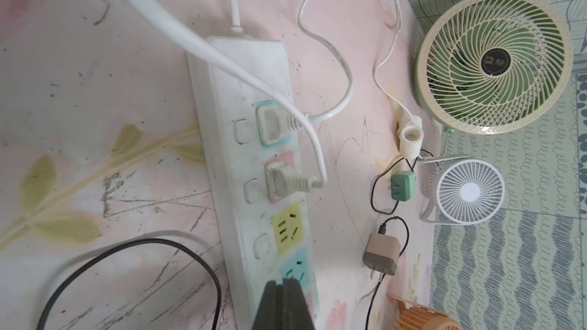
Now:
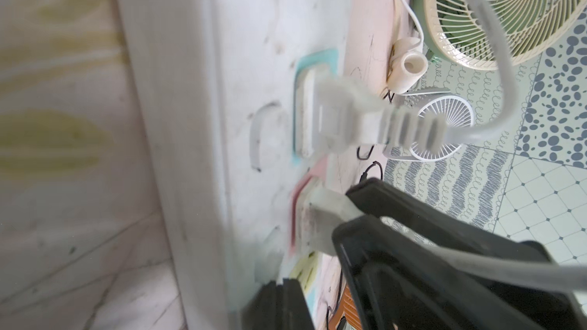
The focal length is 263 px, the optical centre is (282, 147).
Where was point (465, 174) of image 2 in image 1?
[528, 243]
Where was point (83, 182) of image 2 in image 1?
[202, 165]
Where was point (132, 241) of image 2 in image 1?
[214, 195]
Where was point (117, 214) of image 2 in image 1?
[210, 181]
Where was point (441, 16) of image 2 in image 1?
[438, 97]
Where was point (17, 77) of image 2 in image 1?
[193, 132]
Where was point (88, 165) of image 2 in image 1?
[204, 160]
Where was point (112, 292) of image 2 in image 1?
[206, 213]
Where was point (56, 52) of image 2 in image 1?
[201, 126]
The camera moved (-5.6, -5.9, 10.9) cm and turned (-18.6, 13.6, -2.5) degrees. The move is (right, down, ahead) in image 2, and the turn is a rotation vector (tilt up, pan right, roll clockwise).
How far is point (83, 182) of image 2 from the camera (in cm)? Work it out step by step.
Same point in image 1: (202, 165)
Lens distortion: small
With the camera's turn undone = (202, 165) rotated by (18.6, -13.6, 2.5) degrees = (123, 69)
Disparity in y = 69 - 182 = -113 px
Pixels from centre = 69 - 147 = -78 px
Depth = (focal length × move down - pixels from centre × move ahead) / disparity = (263 × (-5.9) - (-78) × 10.9) / (-113) = (-1551.7 - (-850.2)) / (-113) = -701.5 / (-113) = 6.2 cm
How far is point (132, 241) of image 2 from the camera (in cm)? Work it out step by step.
Same point in image 1: (214, 195)
Lens distortion: small
With the camera's turn undone = (214, 195) rotated by (18.6, -13.6, 2.5) degrees = (141, 104)
Disparity in y = 104 - 241 = -137 px
Pixels from centre = 104 - 147 = -43 px
Depth = (focal length × move down - pixels from centre × move ahead) / disparity = (263 × (-5.9) - (-43) × 10.9) / (-137) = (-1551.7 - (-468.7)) / (-137) = -1083 / (-137) = 7.9 cm
